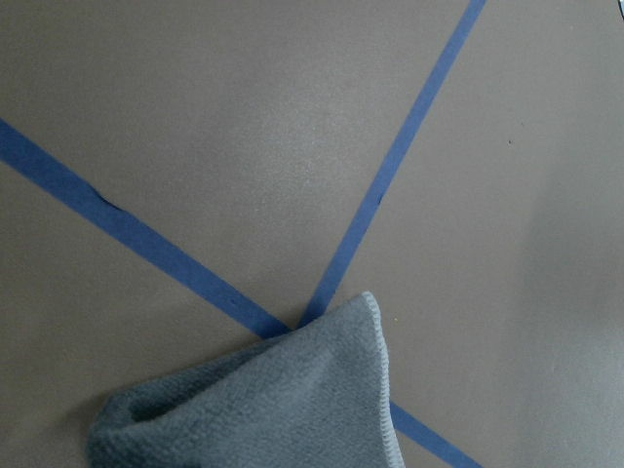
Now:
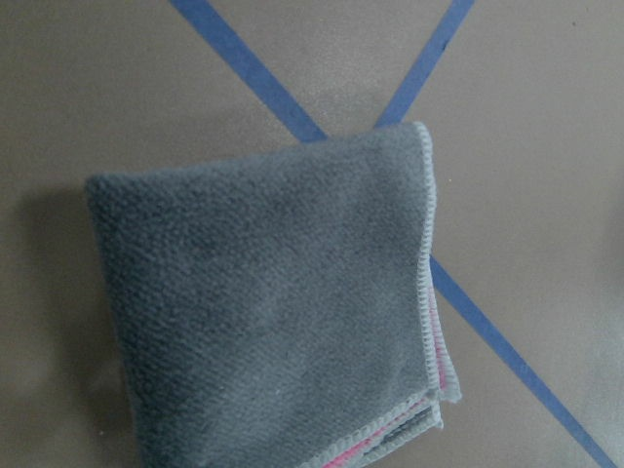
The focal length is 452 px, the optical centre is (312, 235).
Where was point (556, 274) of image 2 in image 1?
[513, 379]
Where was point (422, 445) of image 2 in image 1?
out of view
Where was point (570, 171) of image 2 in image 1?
[519, 278]
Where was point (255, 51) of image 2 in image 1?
[194, 255]
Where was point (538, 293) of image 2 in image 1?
[496, 402]
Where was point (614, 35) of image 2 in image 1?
[552, 141]
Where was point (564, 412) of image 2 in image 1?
out of view
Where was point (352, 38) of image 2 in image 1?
[288, 218]
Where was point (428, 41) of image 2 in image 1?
[363, 200]
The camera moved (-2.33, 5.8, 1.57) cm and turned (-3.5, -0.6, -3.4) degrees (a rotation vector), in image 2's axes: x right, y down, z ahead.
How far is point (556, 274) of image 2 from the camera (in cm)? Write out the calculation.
Same point in image 1: (513, 379)
Lens distortion: small
Without the rotation = (513, 379) rotated by (3.5, 0.6, 3.4) degrees = (507, 361)
Disparity in y = 361 - 274 = 87 px
Pixels from centre = 361 - 235 = 126 px
Depth = (focal length · move down - pixels from centre · move ahead) / disparity = (452 · 5.8 - 126 · 1.57) / 87 = (2621.6 - 197.82) / 87 = 2423.78 / 87 = 27.9 cm
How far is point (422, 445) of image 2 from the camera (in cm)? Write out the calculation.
Same point in image 1: out of view, so can't triangulate
Depth ≈ 22.0 cm
